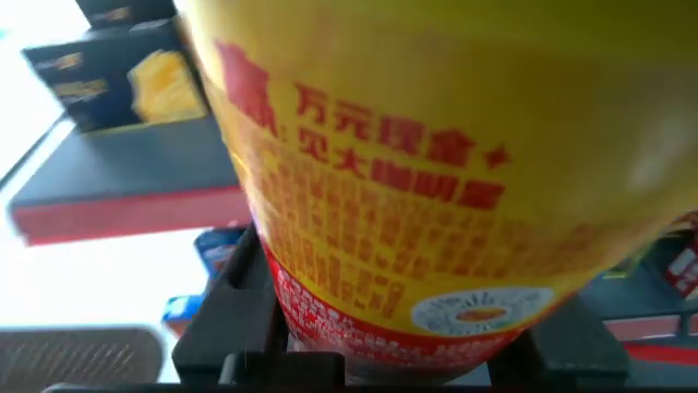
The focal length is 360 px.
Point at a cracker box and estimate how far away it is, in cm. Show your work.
Location: (117, 75)
Endpoints: (51, 89), (191, 67)
Size in the image = √((191 − 51)² + (89 − 67)²) = 142 px
Actual size ≈ 15.5 cm
Depth = focal length × actual size / size in the image = 360 × 15.5 / 142 = 39.3 cm
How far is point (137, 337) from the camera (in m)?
0.285
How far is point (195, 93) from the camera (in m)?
0.402
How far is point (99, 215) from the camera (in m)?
0.347
